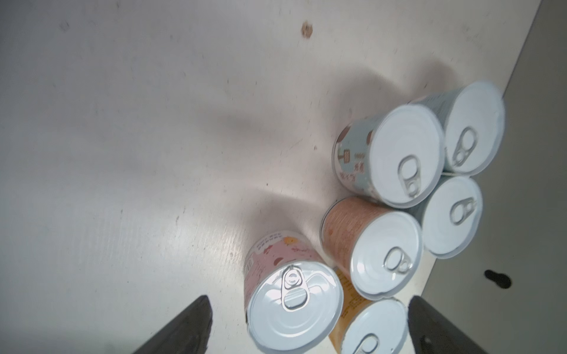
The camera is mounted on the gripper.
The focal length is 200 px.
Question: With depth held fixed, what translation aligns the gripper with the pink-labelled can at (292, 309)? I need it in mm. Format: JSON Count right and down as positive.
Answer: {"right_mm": -8, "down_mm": 44}

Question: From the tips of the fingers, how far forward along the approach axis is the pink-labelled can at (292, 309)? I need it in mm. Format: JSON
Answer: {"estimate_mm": 30}

